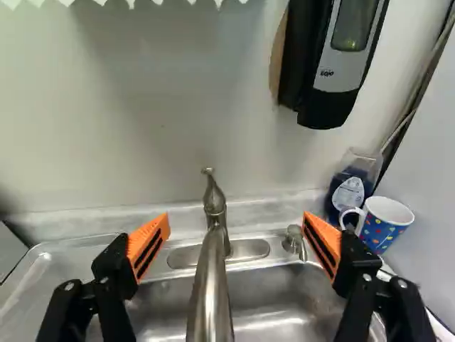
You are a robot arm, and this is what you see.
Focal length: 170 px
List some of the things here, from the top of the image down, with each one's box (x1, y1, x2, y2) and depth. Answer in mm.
1. black soap dispenser: [278, 0, 389, 129], 230 mm
2. blue dish soap bottle: [324, 147, 382, 227], 396 mm
3. metal faucet: [186, 167, 234, 342], 168 mm
4. blue polka dot mug: [339, 196, 414, 254], 341 mm
5. stainless steel sink: [0, 231, 385, 342], 460 mm

